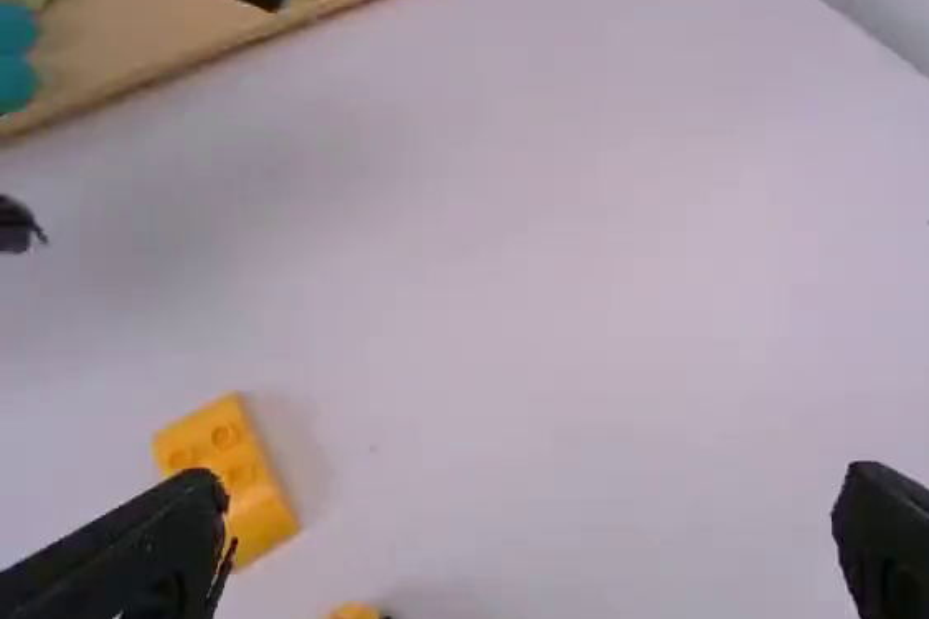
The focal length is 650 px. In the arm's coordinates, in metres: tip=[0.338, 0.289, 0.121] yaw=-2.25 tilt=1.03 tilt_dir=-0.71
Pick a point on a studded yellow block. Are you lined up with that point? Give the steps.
Studded yellow block: at (215, 438)
Where the gripper would land, going straight down: (517, 610)
Gap right in the image ≈ -0.112 m
Gap up in the image ≈ 0.055 m
Image right, in the arm's axes = (cos(yaw), sin(yaw)) = (cos(-2.25), sin(-2.25)) = (-0.628, -0.778)
Image up, in the arm's axes = (-sin(yaw), cos(yaw)) = (0.778, -0.628)
Move = gap right · image right + gap up · image up = -0.112 · (-0.628, -0.778) + 0.055 · (0.778, -0.628) = (0.113, 0.053) m
Goal = tip + move = (0.338, 0.289) + (0.113, 0.053) = (0.451, 0.342) m
Distance to move = √(0.113² + 0.053²) = 0.125 m
Lined up (within 0.02 m)? 0.125 ≥ 0.02, so no
